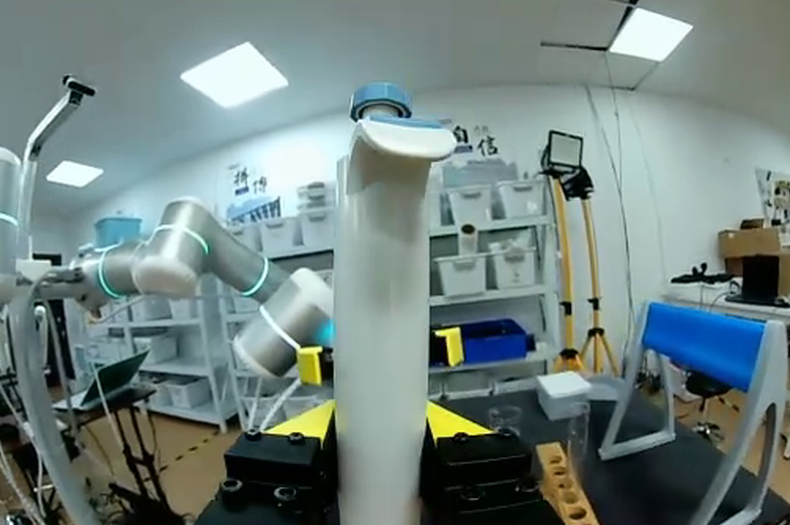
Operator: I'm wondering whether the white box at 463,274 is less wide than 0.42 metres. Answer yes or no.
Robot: yes
